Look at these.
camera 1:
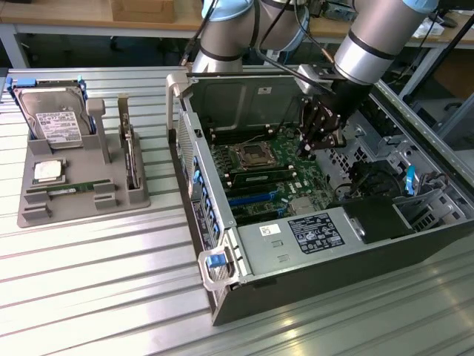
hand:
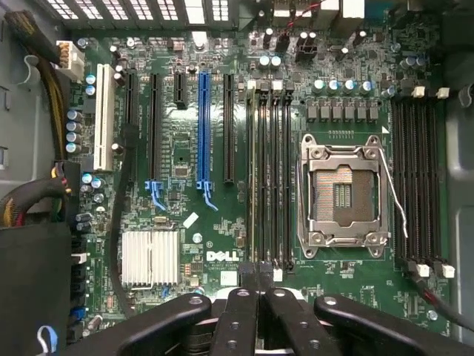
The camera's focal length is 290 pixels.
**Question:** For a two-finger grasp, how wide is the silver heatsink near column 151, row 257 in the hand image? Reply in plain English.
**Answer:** That'd be about 1.8 inches.

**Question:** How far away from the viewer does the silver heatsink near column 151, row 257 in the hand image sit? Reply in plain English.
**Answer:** Somewhere near 9.3 inches.

